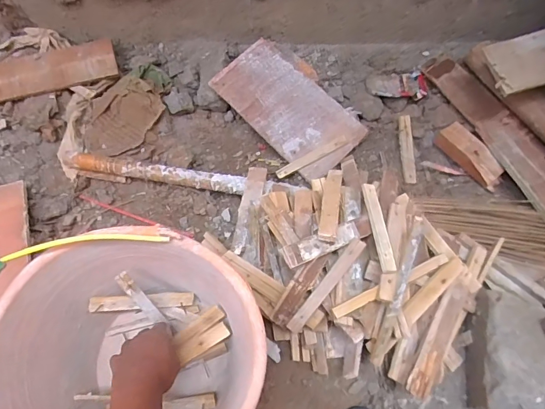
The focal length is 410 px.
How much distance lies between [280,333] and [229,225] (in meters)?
0.226

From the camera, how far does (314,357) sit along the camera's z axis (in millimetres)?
640

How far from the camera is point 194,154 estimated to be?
84.2cm

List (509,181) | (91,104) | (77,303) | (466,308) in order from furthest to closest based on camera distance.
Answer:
(91,104) > (509,181) > (466,308) > (77,303)

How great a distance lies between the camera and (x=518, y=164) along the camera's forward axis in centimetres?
77.3

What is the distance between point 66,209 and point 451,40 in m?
0.923

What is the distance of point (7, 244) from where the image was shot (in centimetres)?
71.4

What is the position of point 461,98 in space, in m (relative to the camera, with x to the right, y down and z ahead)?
(0.403, -0.226, 0.871)

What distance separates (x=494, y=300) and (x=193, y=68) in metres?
0.746

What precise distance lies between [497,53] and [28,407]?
95.5 centimetres

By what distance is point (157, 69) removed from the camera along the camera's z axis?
0.919 metres

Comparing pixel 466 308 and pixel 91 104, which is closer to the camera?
pixel 466 308

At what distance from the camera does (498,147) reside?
801mm

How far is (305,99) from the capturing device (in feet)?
2.789

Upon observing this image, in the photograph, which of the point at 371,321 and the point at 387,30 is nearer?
the point at 371,321

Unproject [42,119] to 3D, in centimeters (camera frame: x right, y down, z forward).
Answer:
(-47.2, -17.5, 83.6)

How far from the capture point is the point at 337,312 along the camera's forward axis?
0.564 meters

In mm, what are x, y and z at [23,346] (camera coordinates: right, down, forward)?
(-307, 175, 503)

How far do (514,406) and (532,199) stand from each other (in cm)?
36.9

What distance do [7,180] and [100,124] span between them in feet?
0.681

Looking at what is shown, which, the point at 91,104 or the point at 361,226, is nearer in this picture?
the point at 361,226

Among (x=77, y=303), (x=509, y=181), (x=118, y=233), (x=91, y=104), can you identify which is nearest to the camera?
(x=118, y=233)

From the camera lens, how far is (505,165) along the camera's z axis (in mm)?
783
